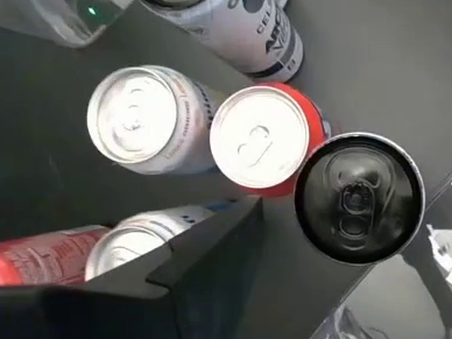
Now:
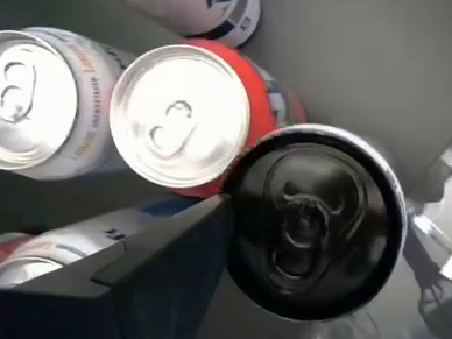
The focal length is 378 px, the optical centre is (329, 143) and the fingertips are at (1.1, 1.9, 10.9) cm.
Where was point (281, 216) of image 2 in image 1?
[339, 194]
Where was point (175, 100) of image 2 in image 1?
[256, 125]
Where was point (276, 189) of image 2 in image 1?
[333, 177]
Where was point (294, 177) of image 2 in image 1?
[345, 167]
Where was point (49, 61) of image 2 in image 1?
[159, 89]
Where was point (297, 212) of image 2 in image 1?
[350, 190]
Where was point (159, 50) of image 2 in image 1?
[247, 90]
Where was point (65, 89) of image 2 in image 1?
[169, 108]
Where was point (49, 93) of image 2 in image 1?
[157, 111]
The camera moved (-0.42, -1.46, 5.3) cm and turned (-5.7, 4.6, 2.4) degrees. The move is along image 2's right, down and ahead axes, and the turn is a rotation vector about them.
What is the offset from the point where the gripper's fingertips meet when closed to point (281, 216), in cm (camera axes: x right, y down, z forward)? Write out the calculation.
Match in image 1: (339, 194)
Lens distortion: small
Corrected for the turn = (339, 194) rotated by (5.7, -4.6, -2.4) degrees = (310, 156)
Shift in y = 156 - 216 = -60 px
Pixels from centre = 156 - 143 = 13 px
Depth = (focal length * move down - pixels from centre * move ahead) / shift = (378 * (-1.46) - 13 * 5.3) / (-60) = (-551.88 - 68.9) / (-60) = -620.78 / (-60) = 10.3 cm
Right of the camera = (x - centre x) * depth / focal length = (281 - 329) * 10.3 / 378 = -1.3 cm
Down from the camera = (y - centre y) * depth / focal length = (216 - 143) * 10.3 / 378 = 2.0 cm
Offset = (right, down, depth) - fingertips = (-1.3, 2.0, 10.3) - (1.1, 1.9, 10.9) = (-2.4, 0.1, -0.6) cm
Between the fingers? maybe
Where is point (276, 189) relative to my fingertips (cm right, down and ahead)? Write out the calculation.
Match in image 1: (333, 177)
Lens distortion: small
Corrected for the turn = (333, 177) rotated by (5.7, -4.6, -2.4) degrees = (303, 140)
Shift in y = 140 - 189 = -49 px
Pixels from centre = 140 - 143 = -3 px
Depth = (focal length * move down - pixels from centre * move ahead) / shift = (378 * (-1.46) - (-3) * 5.3) / (-49) = (-551.88 - (-15.9)) / (-49) = -535.98 / (-49) = 10.9 cm
Right of the camera = (x - centre x) * depth / focal length = (276 - 329) * 10.9 / 378 = -1.5 cm
Down from the camera = (y - centre y) * depth / focal length = (189 - 143) * 10.9 / 378 = 1.3 cm
Offset = (right, down, depth) - fingertips = (-1.5, 1.3, 10.9) - (1.1, 1.9, 10.9) = (-2.6, -0.6, 0.0) cm
Between the fingers? maybe
